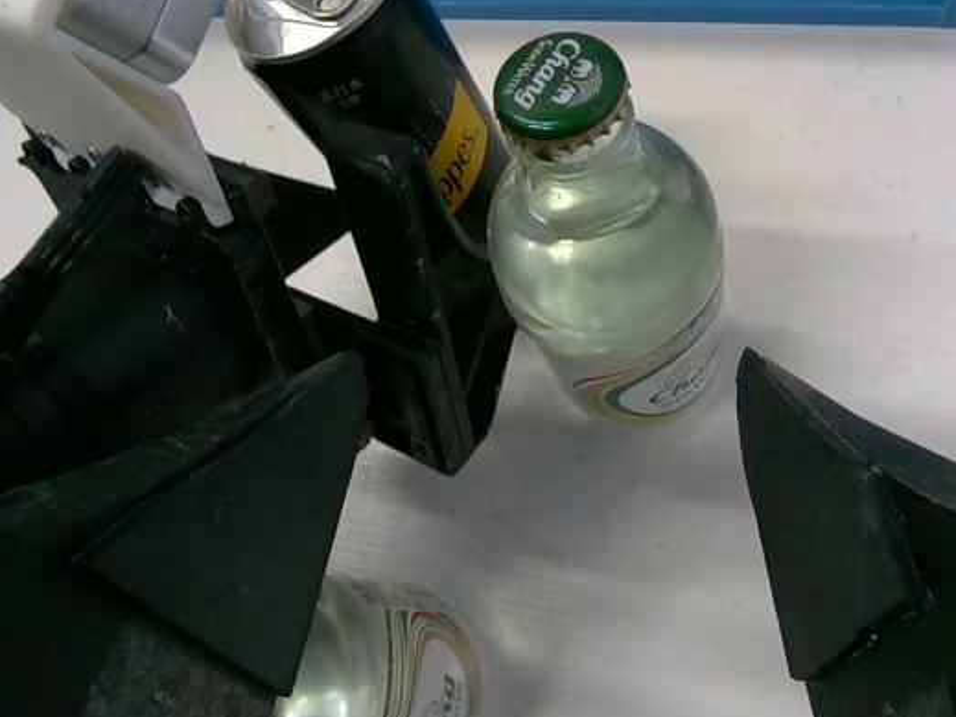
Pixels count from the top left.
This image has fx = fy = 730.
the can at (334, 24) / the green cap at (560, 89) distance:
3.3 inches.
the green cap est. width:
1.0 inches.
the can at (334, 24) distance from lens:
7.5 inches.
